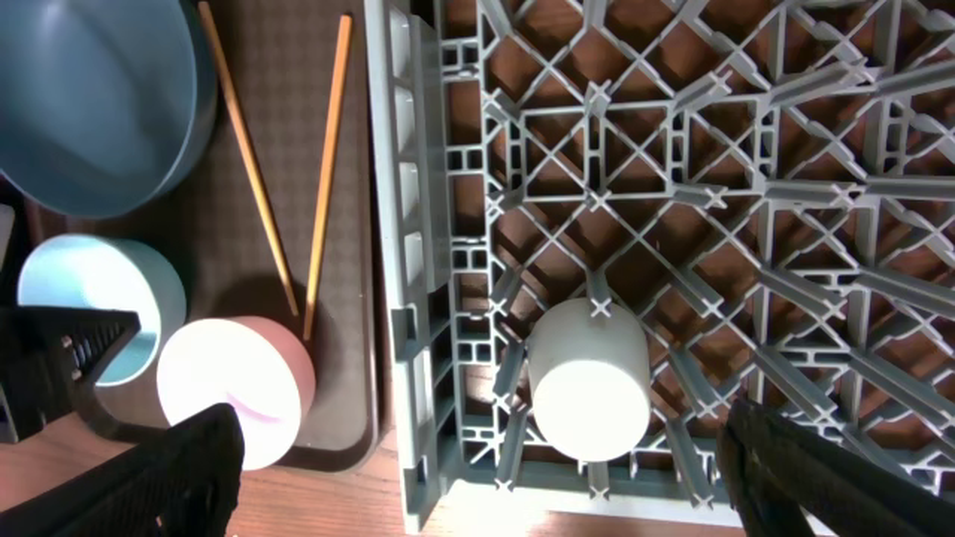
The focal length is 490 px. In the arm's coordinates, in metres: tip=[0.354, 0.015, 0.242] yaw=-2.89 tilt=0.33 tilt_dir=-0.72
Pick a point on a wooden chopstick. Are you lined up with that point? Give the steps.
Wooden chopstick: at (343, 46)
Spot straight below the gripper: (543, 261)
Error right in the picture ~ -0.141 m
Error up in the picture ~ 0.148 m
Picture right, in the arm's axes = (cos(yaw), sin(yaw)) = (cos(-2.89), sin(-2.89)) = (-0.969, -0.249)
Picture up, in the arm's axes = (-sin(yaw), cos(yaw)) = (0.249, -0.969)
Move = error right * picture right + error up * picture up = -0.141 * (-0.969, -0.249) + 0.148 * (0.249, -0.969) = (0.173, -0.108) m
Target = tip + move = (0.354, 0.015) + (0.173, -0.108) = (0.527, -0.093) m
Length of the move = sqrt(0.173**2 + (-0.108)**2) = 0.204 m
Lined up (within 0.02 m)? 0.204 >= 0.02, so no
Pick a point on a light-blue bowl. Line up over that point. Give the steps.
Light-blue bowl: at (87, 270)
Spot straight below the gripper: (543, 261)
Error right in the picture ~ -0.371 m
Error up in the picture ~ -0.017 m
Picture right, in the arm's axes = (cos(yaw), sin(yaw)) = (cos(-2.89), sin(-2.89)) = (-0.969, -0.249)
Picture up, in the arm's axes = (-sin(yaw), cos(yaw)) = (0.249, -0.969)
Move = error right * picture right + error up * picture up = -0.371 * (-0.969, -0.249) + (-0.017) * (0.249, -0.969) = (0.355, 0.109) m
Target = tip + move = (0.354, 0.015) + (0.355, 0.109) = (0.709, 0.124) m
Length of the move = sqrt(0.355**2 + 0.109**2) = 0.371 m
Lined up already (within 0.02 m)? 0.371 >= 0.02, so no
